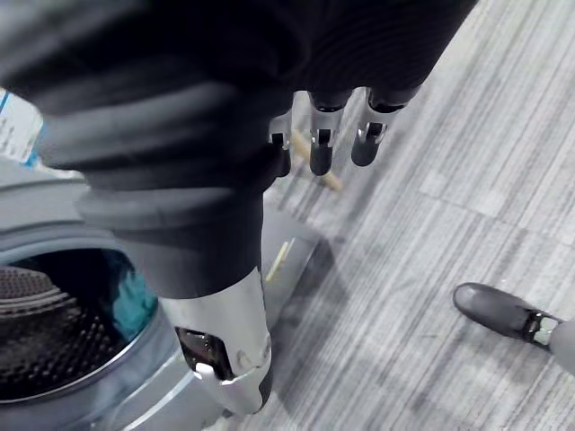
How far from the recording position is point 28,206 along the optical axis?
248mm

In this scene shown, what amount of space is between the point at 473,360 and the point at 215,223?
60.5 cm

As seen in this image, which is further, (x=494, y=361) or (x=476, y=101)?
(x=476, y=101)

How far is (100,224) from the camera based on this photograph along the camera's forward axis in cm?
6.0

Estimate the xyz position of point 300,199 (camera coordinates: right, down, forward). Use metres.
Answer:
(0.056, -0.073, 0.754)

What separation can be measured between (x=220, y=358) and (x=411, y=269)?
0.58m

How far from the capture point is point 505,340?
0.46 metres

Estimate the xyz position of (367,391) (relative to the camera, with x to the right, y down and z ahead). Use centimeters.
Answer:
(17.8, 33.9, 55.1)

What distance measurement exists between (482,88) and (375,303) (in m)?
0.51

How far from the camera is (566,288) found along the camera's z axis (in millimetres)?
440

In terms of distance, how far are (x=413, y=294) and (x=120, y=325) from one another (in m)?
0.56

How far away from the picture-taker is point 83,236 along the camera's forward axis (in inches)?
11.63

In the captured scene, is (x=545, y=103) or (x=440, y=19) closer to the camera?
(x=440, y=19)

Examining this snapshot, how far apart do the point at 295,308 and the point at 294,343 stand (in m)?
0.08

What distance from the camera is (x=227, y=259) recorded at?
5.3 cm

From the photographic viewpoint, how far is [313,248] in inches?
25.56

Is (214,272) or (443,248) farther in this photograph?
(443,248)

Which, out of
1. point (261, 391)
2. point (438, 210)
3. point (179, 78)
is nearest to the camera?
point (179, 78)

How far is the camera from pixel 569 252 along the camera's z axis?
447mm

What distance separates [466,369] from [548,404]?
0.387 ft

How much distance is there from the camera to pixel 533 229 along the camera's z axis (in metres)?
0.48

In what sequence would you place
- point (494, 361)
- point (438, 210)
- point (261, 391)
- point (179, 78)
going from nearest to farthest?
point (179, 78) < point (261, 391) < point (494, 361) < point (438, 210)

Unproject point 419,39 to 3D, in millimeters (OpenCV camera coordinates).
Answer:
(33, -44, 64)
